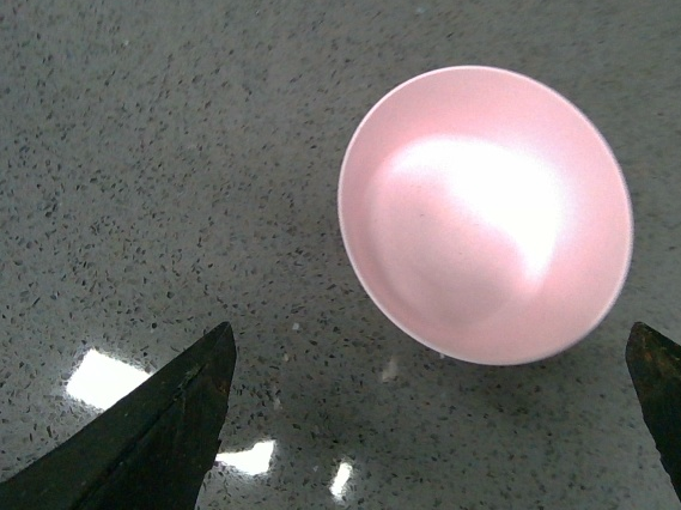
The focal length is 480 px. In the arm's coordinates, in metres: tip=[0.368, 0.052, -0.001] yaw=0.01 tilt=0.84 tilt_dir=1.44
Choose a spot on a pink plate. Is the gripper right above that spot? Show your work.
Pink plate: pixel (485, 213)
Spot straight below the gripper: (359, 356)
Gap right in the picture ≈ 0.058 m
Gap up in the picture ≈ 0.065 m
Picture right, in the arm's axes = (cos(yaw), sin(yaw)) = (cos(0.01), sin(0.01)) = (1.000, 0.010)
Picture up, in the arm's axes = (-sin(yaw), cos(yaw)) = (-0.010, 1.000)
Move = gap right × picture right + gap up × picture up = 0.058 × (1.000, 0.010) + 0.065 × (-0.010, 1.000) = (0.057, 0.066) m
Target = tip + move = (0.368, 0.052) + (0.057, 0.066) = (0.425, 0.118) m
Length of the move = √(0.057² + 0.066²) = 0.087 m
Lined up (within 0.02 m)? 0.087 ≥ 0.02, so no
